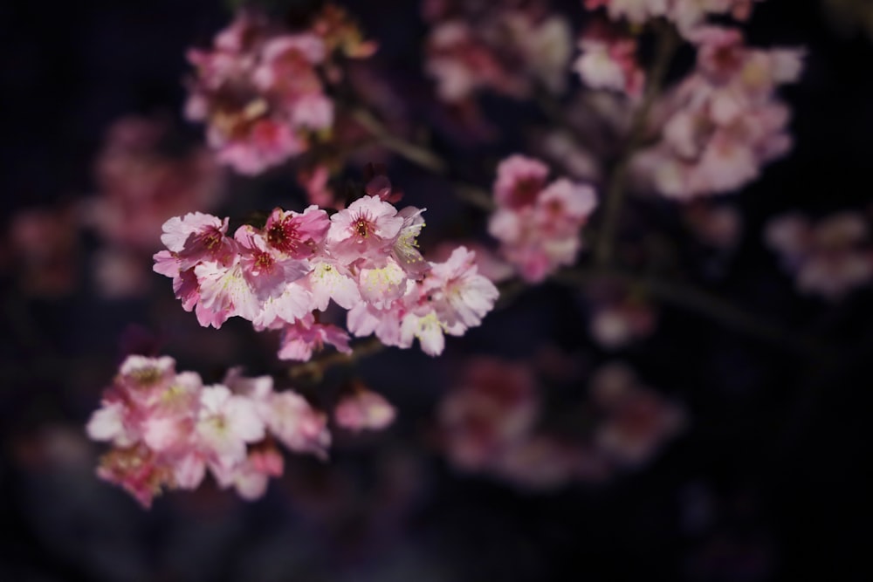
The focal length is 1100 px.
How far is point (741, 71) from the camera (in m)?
0.398
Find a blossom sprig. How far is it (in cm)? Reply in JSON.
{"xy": [325, 275], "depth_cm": 32.7}
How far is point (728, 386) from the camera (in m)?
0.625
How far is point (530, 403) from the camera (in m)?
0.601
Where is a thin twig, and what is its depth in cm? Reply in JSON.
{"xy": [701, 306], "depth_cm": 51.3}
